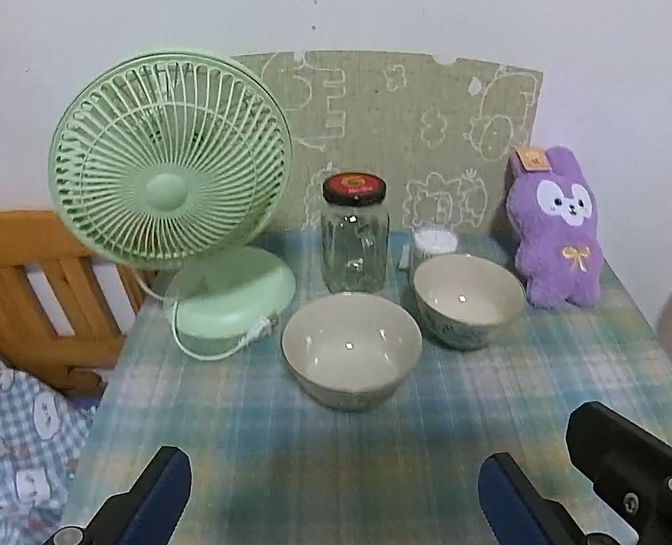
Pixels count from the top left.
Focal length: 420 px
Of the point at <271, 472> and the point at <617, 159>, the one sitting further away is the point at <617, 159>.
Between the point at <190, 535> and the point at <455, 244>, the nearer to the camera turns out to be the point at <190, 535>.
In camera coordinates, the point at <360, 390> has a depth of 12.8 inches.
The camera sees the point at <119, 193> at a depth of 12.1 inches.
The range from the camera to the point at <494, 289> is 18.2 inches.
